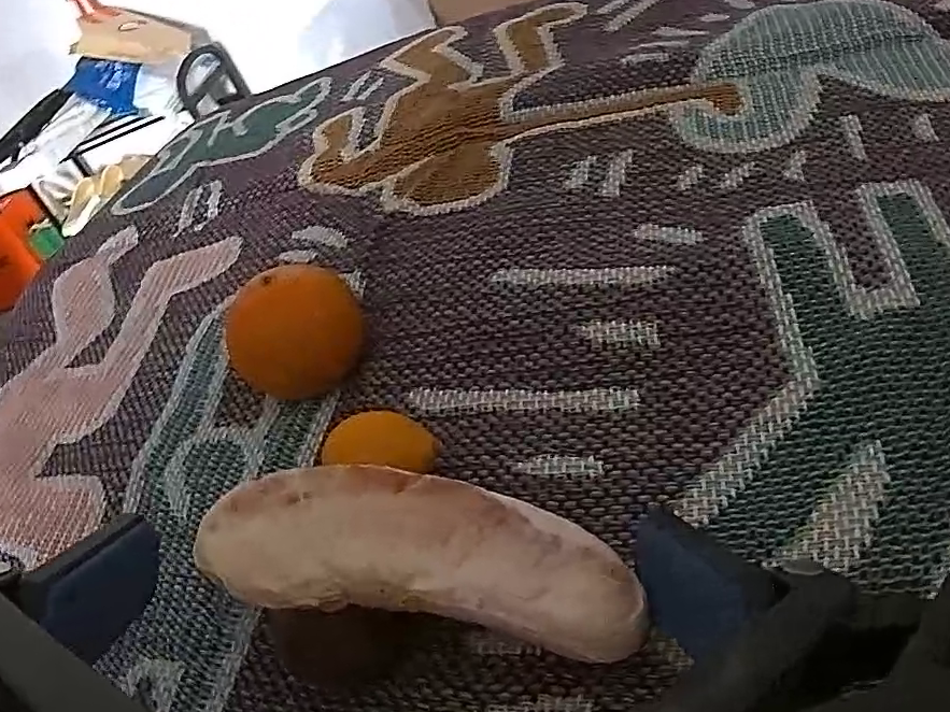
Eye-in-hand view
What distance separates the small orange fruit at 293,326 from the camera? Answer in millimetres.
I'd say 224 mm.
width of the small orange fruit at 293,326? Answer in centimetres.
Around 4.1 cm across.
